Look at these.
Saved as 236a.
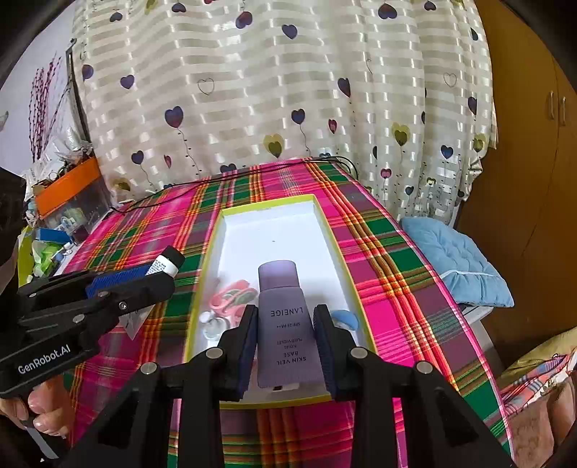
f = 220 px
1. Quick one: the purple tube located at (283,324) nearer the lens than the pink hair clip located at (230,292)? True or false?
True
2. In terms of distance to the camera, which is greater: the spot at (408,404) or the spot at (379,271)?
spot at (379,271)
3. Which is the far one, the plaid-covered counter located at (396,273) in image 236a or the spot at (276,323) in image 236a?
plaid-covered counter located at (396,273) in image 236a
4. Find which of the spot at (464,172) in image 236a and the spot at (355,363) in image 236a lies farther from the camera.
spot at (464,172) in image 236a
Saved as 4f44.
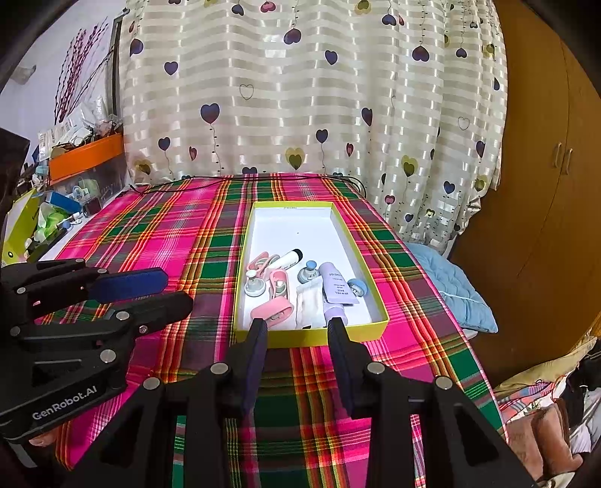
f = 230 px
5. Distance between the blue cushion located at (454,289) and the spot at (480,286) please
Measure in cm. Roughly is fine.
31
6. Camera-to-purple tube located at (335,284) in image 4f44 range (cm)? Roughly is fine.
26
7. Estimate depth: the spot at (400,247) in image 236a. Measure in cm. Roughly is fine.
27
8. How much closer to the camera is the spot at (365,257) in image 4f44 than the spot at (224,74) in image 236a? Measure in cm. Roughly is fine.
9
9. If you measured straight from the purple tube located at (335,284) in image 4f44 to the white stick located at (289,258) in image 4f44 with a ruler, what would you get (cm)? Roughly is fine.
8
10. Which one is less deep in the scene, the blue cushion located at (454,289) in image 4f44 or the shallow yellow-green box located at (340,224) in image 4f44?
shallow yellow-green box
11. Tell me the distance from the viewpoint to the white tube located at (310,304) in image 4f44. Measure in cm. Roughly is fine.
25
